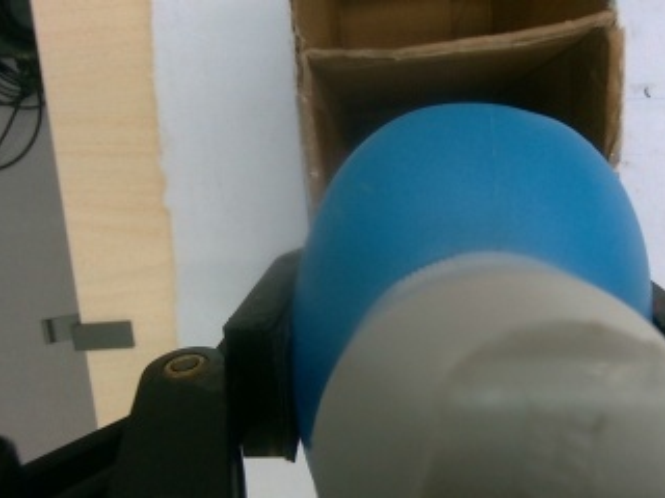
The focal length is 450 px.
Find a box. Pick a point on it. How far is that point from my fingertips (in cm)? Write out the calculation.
Where the fingertips would meet: pixel (442, 275), depth ≈ 11.2 cm
Box: pixel (395, 57), depth ≈ 13.4 cm
Ahead = object depth - fingertip depth = 13.4 - 11.2 = 2.2 cm
Right of the fingertips ≈ -1.2 cm
Down from the fingertips ≈ -6.4 cm
Straight-line distance = sqrt(ahead^2 + right^2 + down^2) = sqrt(2.2^2 + (-1.2)^2 + (-6.4)^2) = 6.9 cm
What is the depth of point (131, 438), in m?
0.064
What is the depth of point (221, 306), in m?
0.327
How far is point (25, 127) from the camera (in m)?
0.963
